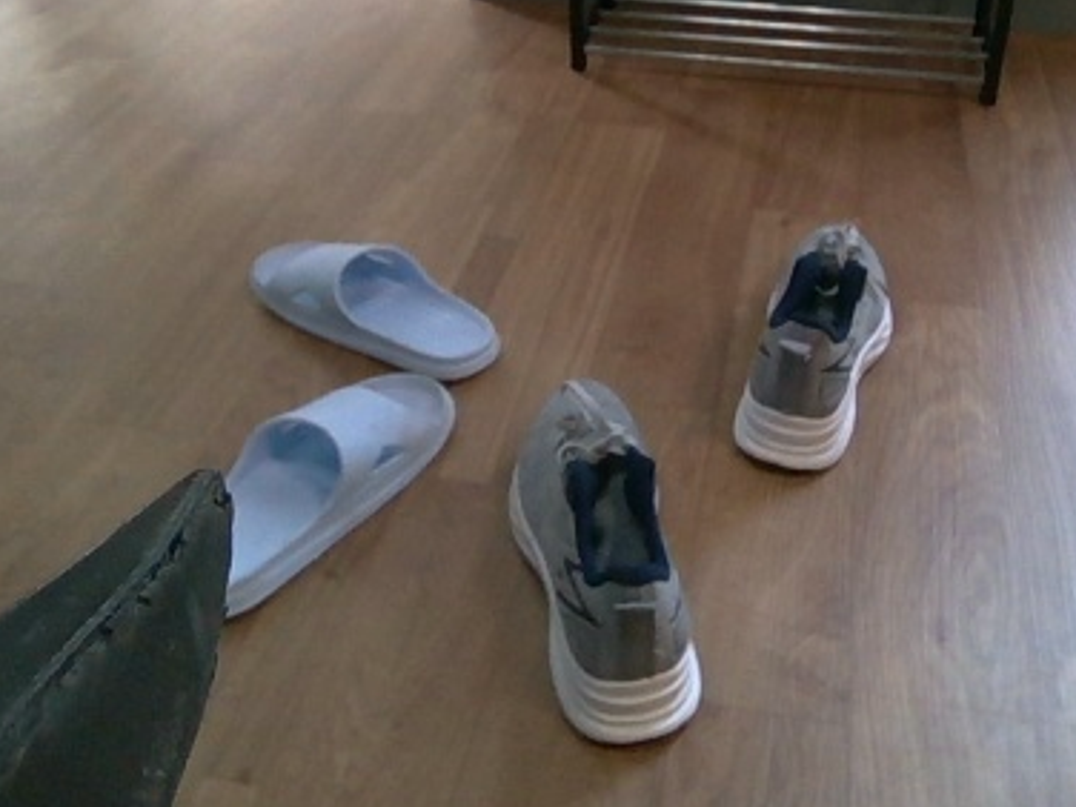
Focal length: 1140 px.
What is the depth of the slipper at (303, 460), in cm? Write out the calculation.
Actual span ≈ 9.4 cm
Edge pixels: (271, 421), (355, 525)
Span in pixels = √((355 - 271)² + (525 - 421)²) = 134 px
Distance from the camera = focal length · actual span / span in pixels = 1140 · 9.4 / 134 = 80.0 cm
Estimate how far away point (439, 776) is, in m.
0.625
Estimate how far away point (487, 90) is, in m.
1.343
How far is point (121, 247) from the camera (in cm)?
104.9
